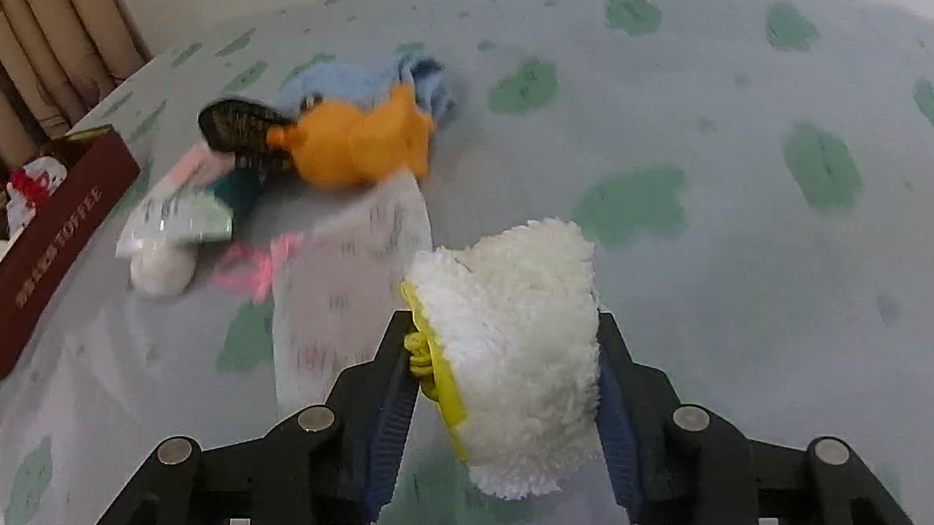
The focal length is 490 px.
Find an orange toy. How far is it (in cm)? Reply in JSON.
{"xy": [340, 145], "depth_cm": 22.4}
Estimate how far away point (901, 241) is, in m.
0.161
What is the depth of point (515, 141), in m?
0.260
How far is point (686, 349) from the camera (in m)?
0.156
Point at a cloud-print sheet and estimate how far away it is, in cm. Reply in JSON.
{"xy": [857, 221], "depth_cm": 17.5}
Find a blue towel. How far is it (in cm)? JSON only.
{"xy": [362, 84], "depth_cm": 28.4}
